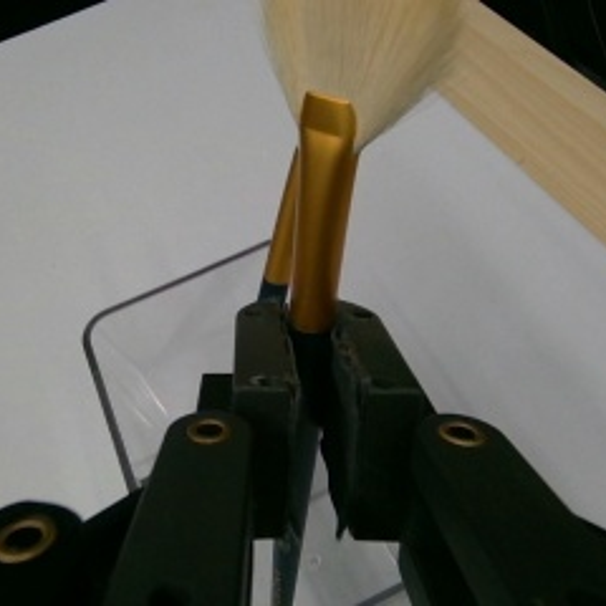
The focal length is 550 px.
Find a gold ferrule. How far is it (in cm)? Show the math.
Location: (326, 155)
Edge pixels: (319, 332), (331, 98)
Apparent span = √((331 - 319)² + (332 - 98)²) = 234 px
Physical span ≈ 3.8 cm
Depth = focal length × physical span / apparent span = 550 × 3.8 / 234 = 8.9 cm
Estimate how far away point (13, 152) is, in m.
0.333
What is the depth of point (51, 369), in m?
0.251
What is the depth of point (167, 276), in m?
0.269
